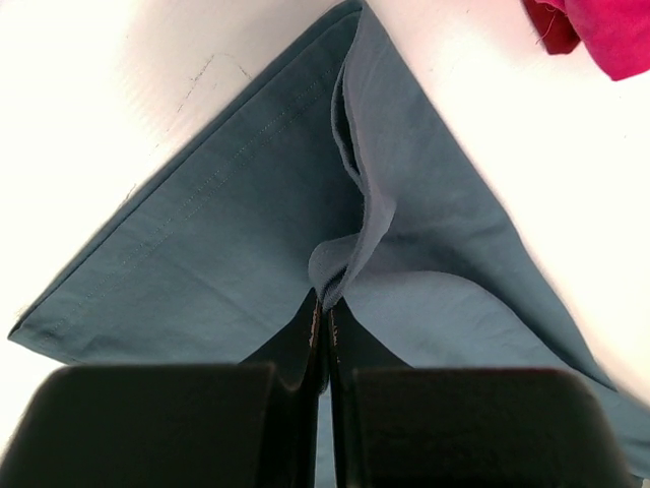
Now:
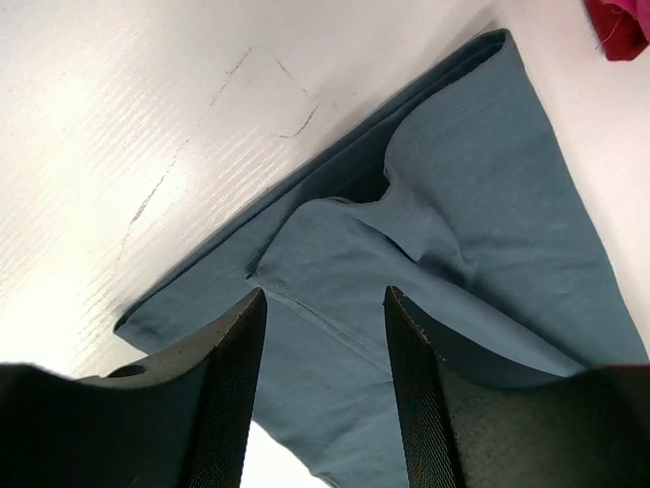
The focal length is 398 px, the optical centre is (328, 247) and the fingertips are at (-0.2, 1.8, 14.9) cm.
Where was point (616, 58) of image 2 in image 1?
[555, 52]
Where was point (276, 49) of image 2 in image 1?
[237, 55]
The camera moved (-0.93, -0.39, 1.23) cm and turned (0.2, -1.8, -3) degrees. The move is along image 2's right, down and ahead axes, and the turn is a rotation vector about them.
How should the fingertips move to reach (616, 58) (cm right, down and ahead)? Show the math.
Match in image 1: (555, 52)
Lens distortion: small
With the camera's turn undone = (555, 52) rotated by (-0.2, 1.8, 3) degrees = (582, 63)
Shift in x = 582 − 616 = -34 px
Pixels from centre = 582 − 328 = 254 px
Depth = (focal length × move right − pixels from centre × move ahead) / shift = (398 × (-0.93) − 254 × 1.23) / (-34) = (-370.14 − 312.42) / (-34) = -682.56 / (-34) = 20.1 cm
Right of the camera ≈ 14.8 cm
Down from the camera ≈ -9.6 cm
Offset = (right, down, depth) − fingertips = (14.8, -9.6, 20.1) − (-0.2, 1.8, 14.9) = (15.0, -11.4, 5.2) cm
Would closing now pinch that exact spot? no
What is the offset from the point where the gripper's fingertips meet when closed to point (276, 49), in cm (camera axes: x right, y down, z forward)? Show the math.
Match in image 1: (237, 55)
Lens distortion: small
With the camera's turn undone = (237, 55) rotated by (-0.2, 1.8, 3) degrees = (260, 54)
Shift in x = 260 − 276 = -16 px
Pixels from centre = 260 − 328 = -68 px
Depth = (focal length × move right − pixels from centre × move ahead) / shift = (398 × (-0.93) − (-68) × 1.23) / (-16) = (-370.14 − (-83.64)) / (-16) = -286.5 / (-16) = 17.9 cm
Right of the camera = (x − centre x) × depth / focal length = (276 − 328) × 17.9 / 398 = -2.3 cm
Down from the camera = (y − centre y) × depth / focal length = (49 − 247) × 17.9 / 398 = -8.9 cm
Offset = (right, down, depth) − fingertips = (-2.3, -8.9, 17.9) − (-0.2, 1.8, 14.9) = (-2.1, -10.7, 3.0) cm
Would closing now pinch that exact spot? no
